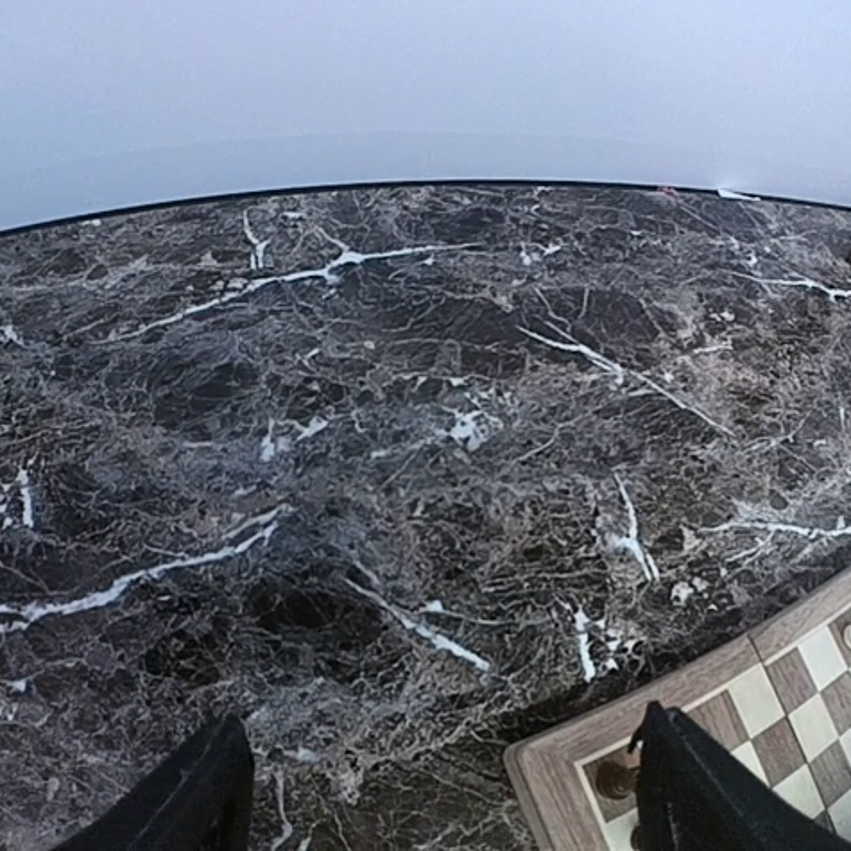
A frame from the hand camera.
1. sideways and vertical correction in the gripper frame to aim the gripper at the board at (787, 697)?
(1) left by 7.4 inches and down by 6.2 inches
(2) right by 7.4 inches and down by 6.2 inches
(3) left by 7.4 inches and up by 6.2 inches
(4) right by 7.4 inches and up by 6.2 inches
2
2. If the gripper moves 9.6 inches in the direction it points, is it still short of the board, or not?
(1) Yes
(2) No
2
